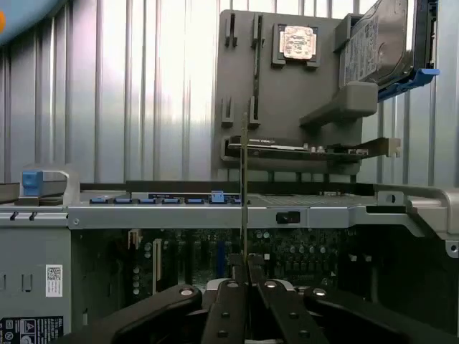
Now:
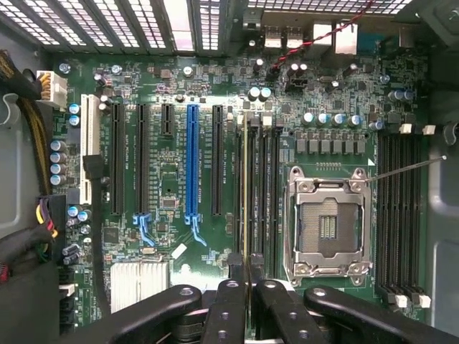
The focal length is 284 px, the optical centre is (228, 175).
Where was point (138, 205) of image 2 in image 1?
hidden
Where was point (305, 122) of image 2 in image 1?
[290, 252]
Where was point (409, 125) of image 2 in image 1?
[355, 256]
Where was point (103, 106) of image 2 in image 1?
[166, 247]
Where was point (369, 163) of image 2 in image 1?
[332, 274]
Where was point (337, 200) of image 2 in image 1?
hidden
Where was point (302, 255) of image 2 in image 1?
hidden
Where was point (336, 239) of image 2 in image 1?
hidden
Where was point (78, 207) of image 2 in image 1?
hidden
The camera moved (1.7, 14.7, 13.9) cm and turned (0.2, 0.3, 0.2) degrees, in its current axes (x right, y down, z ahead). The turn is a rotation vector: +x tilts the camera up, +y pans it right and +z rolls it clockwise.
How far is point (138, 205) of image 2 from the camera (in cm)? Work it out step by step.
Same point in image 1: hidden, so can't triangulate
Depth by eye ≈ 22.4 cm
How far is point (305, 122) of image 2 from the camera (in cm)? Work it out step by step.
Same point in image 1: (290, 252)
Lens distortion: small
With the camera's turn undone = (290, 252) rotated by (-0.2, -0.3, -0.2) degrees = (289, 253)
Shift in y = 253 - 122 = 131 px
Pixels from centre = 253 - 175 = 78 px
Depth = (focal length * move down - pixels from centre * move ahead) / shift = (284 * 14.7 - 78 * 13.9) / 131 = (4174.8 - 1084.2) / 131 = 3090.6 / 131 = 23.6 cm
